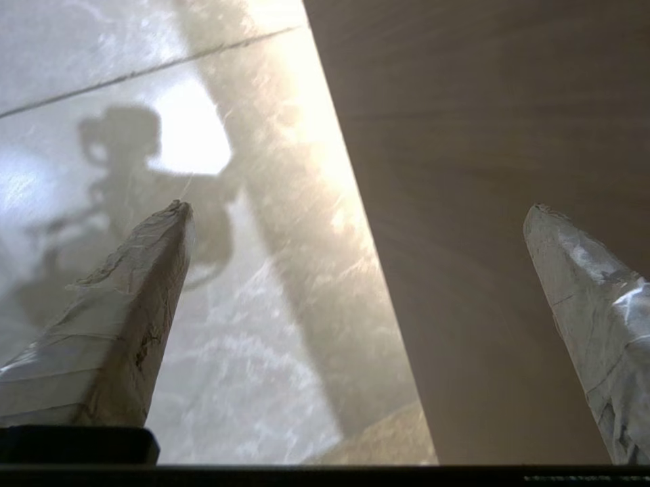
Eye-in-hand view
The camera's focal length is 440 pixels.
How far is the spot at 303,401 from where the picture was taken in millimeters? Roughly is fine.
639 millimetres
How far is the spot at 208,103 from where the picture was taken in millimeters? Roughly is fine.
504 millimetres
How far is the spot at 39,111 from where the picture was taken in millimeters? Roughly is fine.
453 millimetres
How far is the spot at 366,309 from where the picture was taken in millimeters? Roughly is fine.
639 millimetres
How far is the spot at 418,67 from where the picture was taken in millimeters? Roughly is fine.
209 millimetres
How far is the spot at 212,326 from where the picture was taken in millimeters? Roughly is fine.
567 millimetres
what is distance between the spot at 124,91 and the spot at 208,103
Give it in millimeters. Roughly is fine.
88 millimetres
